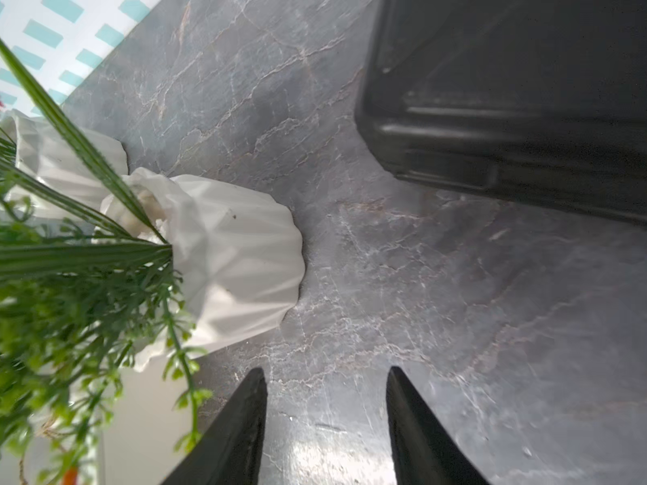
- Tell me the distance from the viewpoint to the spot at pixel (632, 177).
(a) 2.5 inches
(b) 8.1 inches
(c) 4.5 inches
- (a)
- What's the straight distance from the spot at pixel (449, 421) over to the spot at pixel (632, 177)?
(a) 4.5 inches
(b) 6.3 inches
(c) 9.0 inches
- (a)
- Does the spot at pixel (400, 127) lie beyond 8 inches of the camera?
(a) No
(b) Yes
- (a)
- Which sits further from the lens, the spot at pixel (449, 421) or the spot at pixel (73, 34)?
(a) the spot at pixel (73, 34)
(b) the spot at pixel (449, 421)
- (a)
- The spot at pixel (205, 112) and the spot at pixel (579, 106): which one is nearer to the camera?
(a) the spot at pixel (579, 106)
(b) the spot at pixel (205, 112)
- (a)
- What's the z-distance of the spot at pixel (433, 44) from the camera?
(a) 5.7 inches
(b) 2.9 inches
- (b)
